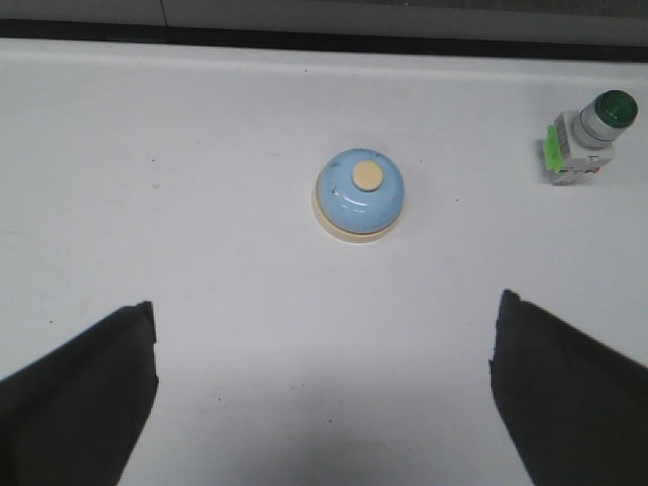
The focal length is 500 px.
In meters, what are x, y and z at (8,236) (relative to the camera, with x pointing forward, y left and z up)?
(0.316, 0.199, -0.010)

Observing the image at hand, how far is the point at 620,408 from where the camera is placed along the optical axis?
7.0cm

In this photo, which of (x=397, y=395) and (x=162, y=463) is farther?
(x=397, y=395)

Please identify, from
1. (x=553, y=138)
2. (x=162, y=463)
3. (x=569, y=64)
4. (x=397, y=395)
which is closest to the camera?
(x=162, y=463)

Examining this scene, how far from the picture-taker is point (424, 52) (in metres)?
0.406

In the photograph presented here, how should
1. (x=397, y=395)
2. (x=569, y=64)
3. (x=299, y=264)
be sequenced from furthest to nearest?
(x=569, y=64) > (x=299, y=264) > (x=397, y=395)

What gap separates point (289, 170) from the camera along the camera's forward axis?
35.6cm

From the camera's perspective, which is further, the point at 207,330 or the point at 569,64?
the point at 569,64

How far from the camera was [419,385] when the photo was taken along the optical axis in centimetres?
31.4

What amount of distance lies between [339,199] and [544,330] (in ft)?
0.773

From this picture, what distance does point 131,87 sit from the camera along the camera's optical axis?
36.3 centimetres

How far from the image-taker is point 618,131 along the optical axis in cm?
30.7

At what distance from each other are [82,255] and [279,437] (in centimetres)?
16.7

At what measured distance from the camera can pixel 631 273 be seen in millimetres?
356

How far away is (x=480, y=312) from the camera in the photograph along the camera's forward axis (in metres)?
0.335

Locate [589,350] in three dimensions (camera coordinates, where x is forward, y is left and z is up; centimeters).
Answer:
(7.9, -4.2, -2.1)

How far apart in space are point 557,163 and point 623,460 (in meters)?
0.314

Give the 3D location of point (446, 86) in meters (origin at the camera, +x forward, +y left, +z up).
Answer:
(0.397, -0.096, 0.107)

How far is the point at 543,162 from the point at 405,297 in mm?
155

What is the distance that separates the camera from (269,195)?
34.8cm

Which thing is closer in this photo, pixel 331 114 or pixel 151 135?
pixel 151 135

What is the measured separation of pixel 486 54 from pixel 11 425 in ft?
1.377

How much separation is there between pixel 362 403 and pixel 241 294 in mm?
102
